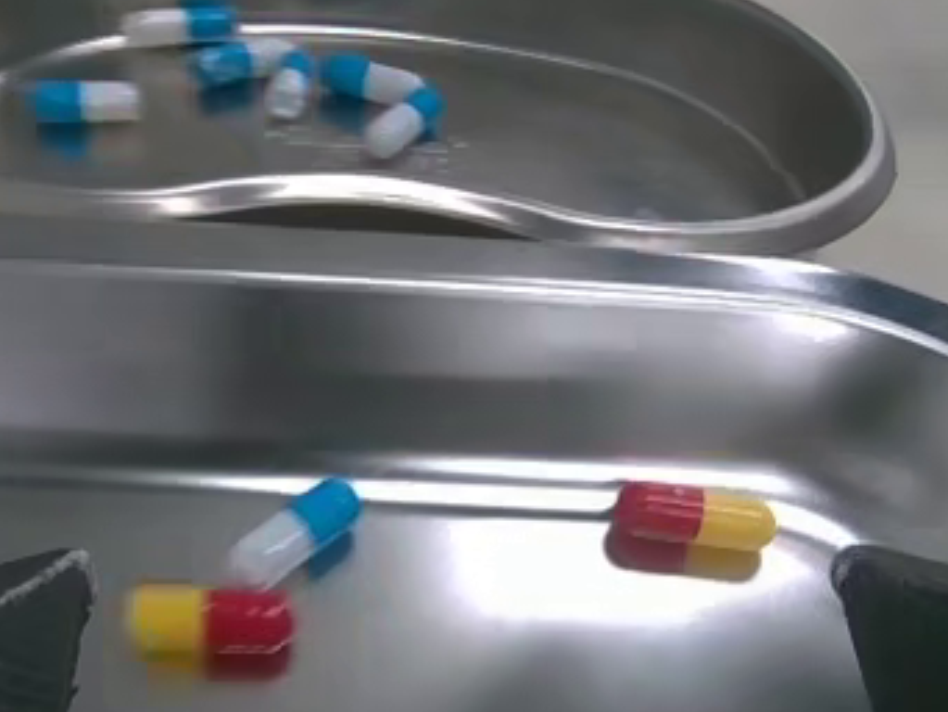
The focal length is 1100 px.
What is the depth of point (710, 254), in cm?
16.9
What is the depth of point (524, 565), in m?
0.147
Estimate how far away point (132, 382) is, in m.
0.153
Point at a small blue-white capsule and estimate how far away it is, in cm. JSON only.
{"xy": [323, 513], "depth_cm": 14.4}
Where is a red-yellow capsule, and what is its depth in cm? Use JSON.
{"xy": [682, 513], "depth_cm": 14.9}
